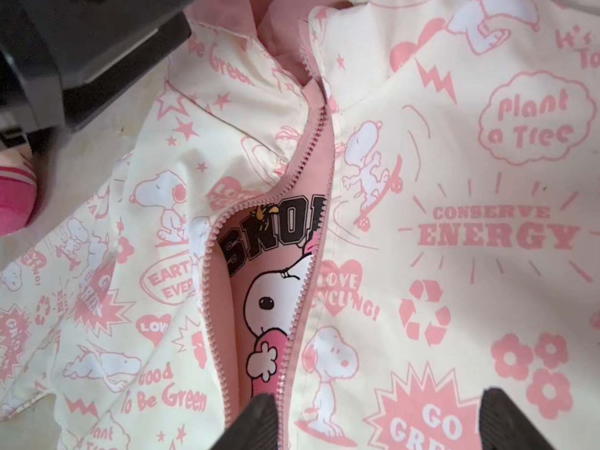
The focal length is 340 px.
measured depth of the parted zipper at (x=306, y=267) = 0.21 meters
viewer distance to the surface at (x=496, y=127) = 0.14 meters
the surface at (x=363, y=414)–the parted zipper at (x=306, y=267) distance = 0.08 meters
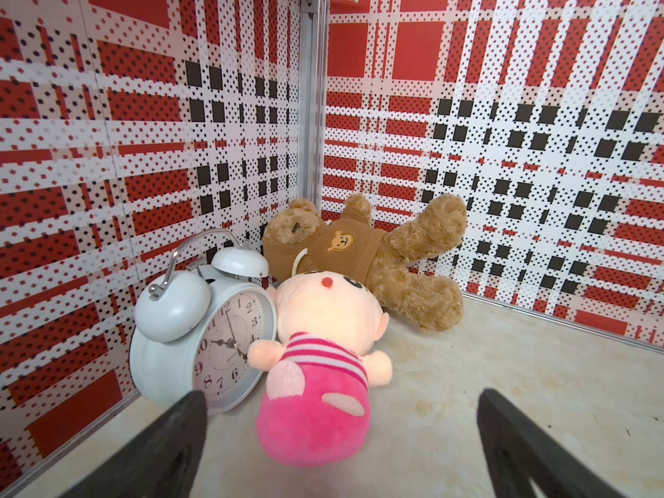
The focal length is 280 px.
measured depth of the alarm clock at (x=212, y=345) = 0.23 meters
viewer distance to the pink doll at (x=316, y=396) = 0.20 meters
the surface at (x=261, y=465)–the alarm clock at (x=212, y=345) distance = 0.10 meters
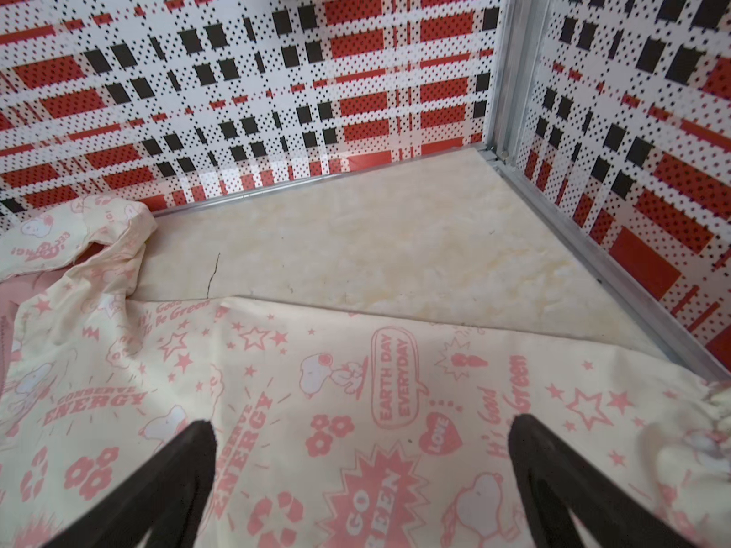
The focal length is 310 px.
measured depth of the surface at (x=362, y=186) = 0.42 meters
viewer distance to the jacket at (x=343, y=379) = 0.24 meters
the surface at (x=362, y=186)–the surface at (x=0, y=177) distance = 0.51 meters
